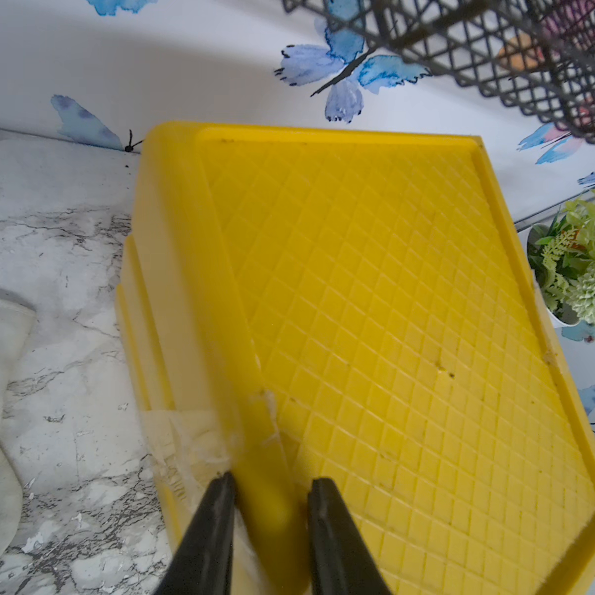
how about the bright yellow plastic three-drawer chest at (377, 309), up or down from the gripper axis in the gripper cam?

Up

Before grasping the bright yellow plastic three-drawer chest at (377, 309), should you move the gripper right? True or false?

True

How far does the arm still need to advance before the fingertips are even with the bright yellow plastic three-drawer chest at (377, 309)?

Approx. 5.2 cm

